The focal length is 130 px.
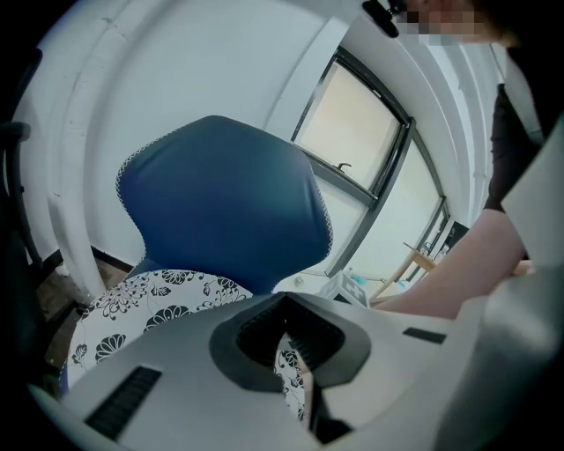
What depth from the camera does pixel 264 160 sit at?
265 millimetres

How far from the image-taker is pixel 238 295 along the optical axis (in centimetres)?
27.7

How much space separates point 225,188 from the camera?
0.246 m

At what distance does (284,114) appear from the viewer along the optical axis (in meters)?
0.378

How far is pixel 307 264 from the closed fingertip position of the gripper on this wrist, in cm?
19.7

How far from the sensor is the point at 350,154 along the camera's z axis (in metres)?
0.838

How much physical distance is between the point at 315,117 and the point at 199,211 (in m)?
0.881

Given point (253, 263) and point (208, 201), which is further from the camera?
point (253, 263)

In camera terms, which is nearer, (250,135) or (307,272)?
(250,135)

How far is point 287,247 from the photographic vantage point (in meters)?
0.286

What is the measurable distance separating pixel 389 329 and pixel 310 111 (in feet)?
3.253

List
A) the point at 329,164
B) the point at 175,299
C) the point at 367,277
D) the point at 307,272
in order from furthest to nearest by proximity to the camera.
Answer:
the point at 367,277, the point at 307,272, the point at 329,164, the point at 175,299

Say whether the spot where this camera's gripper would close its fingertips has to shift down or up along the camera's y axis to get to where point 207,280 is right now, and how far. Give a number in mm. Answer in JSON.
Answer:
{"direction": "down", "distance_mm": 74}

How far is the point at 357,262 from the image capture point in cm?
131.9

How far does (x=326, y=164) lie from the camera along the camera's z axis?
775 mm

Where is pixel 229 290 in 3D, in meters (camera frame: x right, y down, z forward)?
(-0.121, 0.149, 0.278)

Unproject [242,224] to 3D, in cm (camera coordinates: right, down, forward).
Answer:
(-8.1, -0.3, 26.6)

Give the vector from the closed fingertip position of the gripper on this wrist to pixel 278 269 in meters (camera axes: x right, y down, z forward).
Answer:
(-0.018, 0.052, 0.197)

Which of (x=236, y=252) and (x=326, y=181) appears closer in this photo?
(x=236, y=252)

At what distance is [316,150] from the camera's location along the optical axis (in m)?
0.784

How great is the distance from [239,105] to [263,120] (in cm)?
9.9

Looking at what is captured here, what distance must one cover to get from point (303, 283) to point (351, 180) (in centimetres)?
93.3

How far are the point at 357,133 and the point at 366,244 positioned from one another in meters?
1.019

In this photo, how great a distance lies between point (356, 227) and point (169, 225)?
1.238 metres

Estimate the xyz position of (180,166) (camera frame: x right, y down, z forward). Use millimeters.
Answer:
(-202, -117, 212)

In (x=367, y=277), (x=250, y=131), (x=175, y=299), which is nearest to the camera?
(x=175, y=299)

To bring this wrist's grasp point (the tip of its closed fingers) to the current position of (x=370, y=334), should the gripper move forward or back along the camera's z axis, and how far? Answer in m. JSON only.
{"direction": "back", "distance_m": 0.067}
